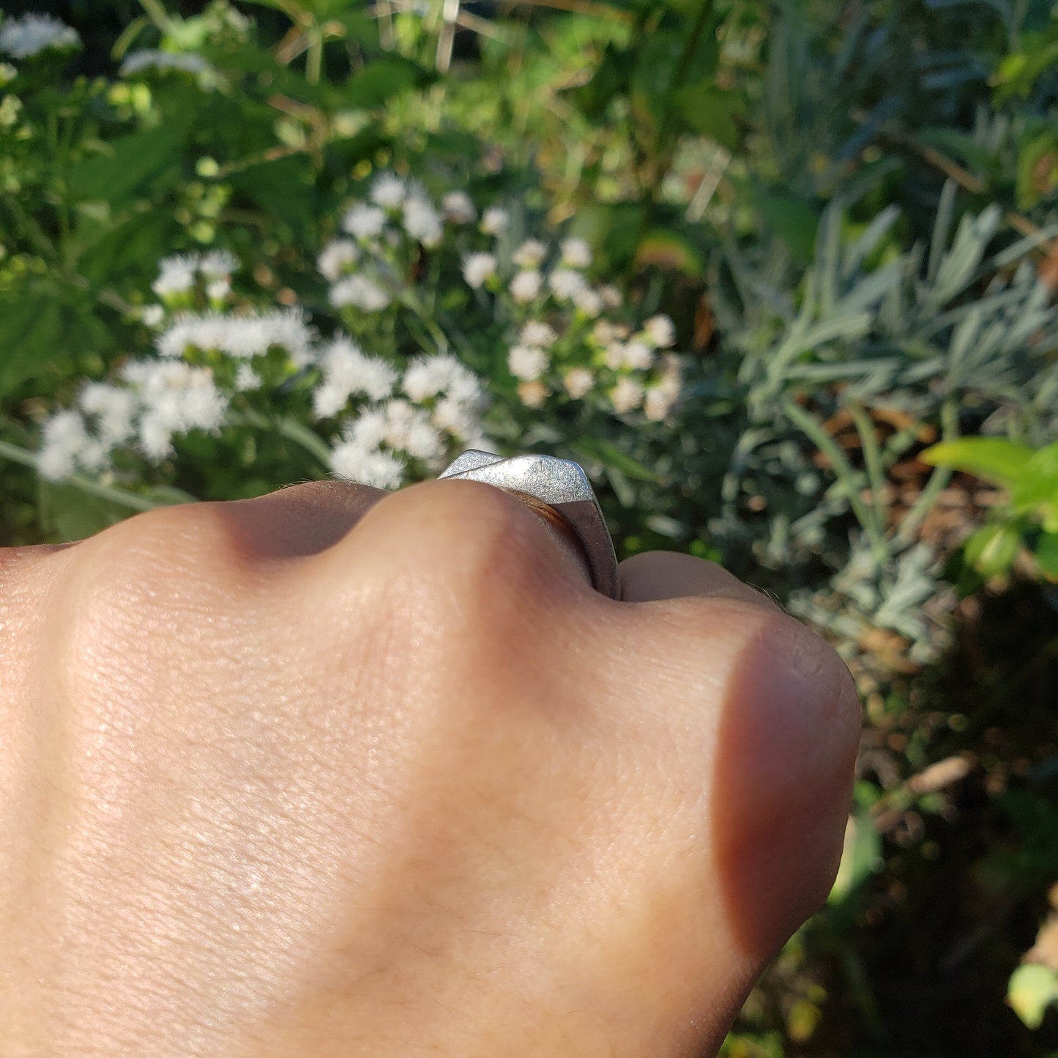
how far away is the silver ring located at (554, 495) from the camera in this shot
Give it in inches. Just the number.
4.5
